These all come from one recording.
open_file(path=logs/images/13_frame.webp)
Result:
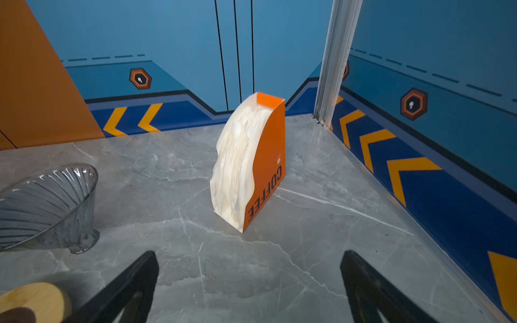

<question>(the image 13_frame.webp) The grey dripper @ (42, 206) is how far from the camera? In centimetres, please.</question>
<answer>As far as I can tell, the grey dripper @ (42, 206) is 22.0 cm from the camera.</answer>
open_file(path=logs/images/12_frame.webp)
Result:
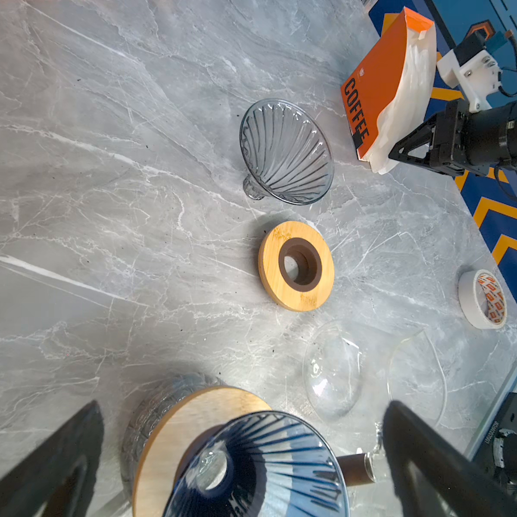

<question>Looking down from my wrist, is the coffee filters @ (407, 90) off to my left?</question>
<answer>no</answer>
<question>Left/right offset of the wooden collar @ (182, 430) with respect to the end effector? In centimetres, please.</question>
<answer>The side-to-side move that centers the gripper on the wooden collar @ (182, 430) is 3.5 cm left.</answer>
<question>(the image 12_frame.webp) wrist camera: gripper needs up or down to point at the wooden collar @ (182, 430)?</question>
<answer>To line up on the wooden collar @ (182, 430), the camera view shows the gripper should go down.</answer>
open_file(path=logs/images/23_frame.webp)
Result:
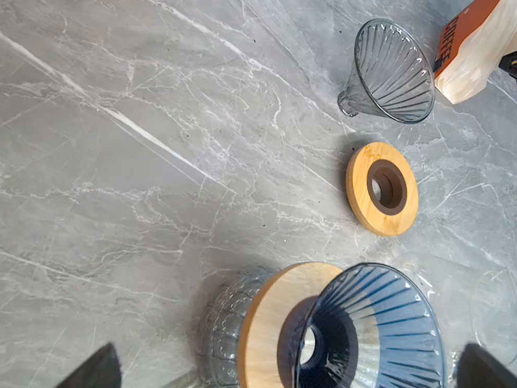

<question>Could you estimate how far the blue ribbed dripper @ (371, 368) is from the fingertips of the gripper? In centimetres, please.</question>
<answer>The blue ribbed dripper @ (371, 368) is located 15.1 cm from the end effector's fingertips.</answer>
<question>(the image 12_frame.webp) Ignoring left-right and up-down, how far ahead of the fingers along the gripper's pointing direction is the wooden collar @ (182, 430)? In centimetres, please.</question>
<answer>The approach-axis offset between the TCP and the wooden collar @ (182, 430) is 4.8 cm.</answer>
